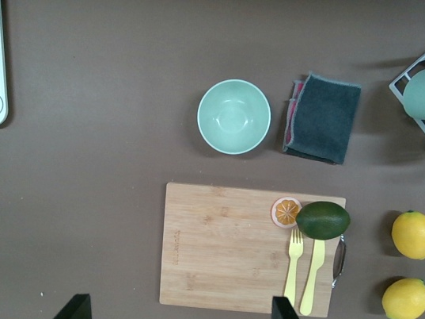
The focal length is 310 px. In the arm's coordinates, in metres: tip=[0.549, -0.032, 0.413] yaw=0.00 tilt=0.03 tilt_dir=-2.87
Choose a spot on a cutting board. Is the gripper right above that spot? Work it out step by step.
Cutting board: pixel (222, 247)
Where the gripper would land: (203, 196)
Error right in the picture: about 0.035 m
Error up in the picture: about -0.095 m
Picture right, in the arm's axes = (cos(yaw), sin(yaw)) = (cos(0.00), sin(0.00)) = (1.000, 0.000)
Picture up, in the arm's axes = (-sin(yaw), cos(yaw)) = (0.000, 1.000)
Move = error right * picture right + error up * picture up = 0.035 * (1.000, 0.000) + (-0.095) * (0.000, 1.000) = (0.035, -0.095) m
Goal = tip + move = (0.549, -0.032) + (0.035, -0.095) = (0.584, -0.127) m
Distance to move = sqrt(0.035^2 + (-0.095)^2) = 0.101 m
Lined up (within 0.02 m)? 0.101 >= 0.02, so no
